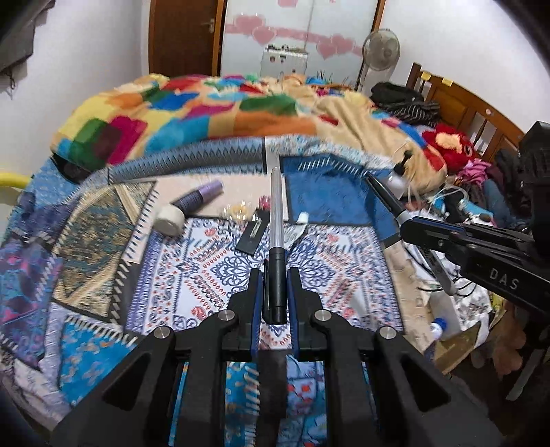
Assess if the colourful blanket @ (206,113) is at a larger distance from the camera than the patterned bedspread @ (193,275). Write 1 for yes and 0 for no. 1
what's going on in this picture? a black gripper is held over a bed with a patchwork cover, with a few small items lying on it and clutter off to the right.
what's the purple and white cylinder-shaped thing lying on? the patchwork bedspread
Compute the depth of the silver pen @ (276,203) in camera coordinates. 15cm
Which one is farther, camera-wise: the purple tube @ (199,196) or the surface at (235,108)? the surface at (235,108)
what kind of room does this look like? it looks like a bedroom.
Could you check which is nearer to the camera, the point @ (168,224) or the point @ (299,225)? the point @ (168,224)
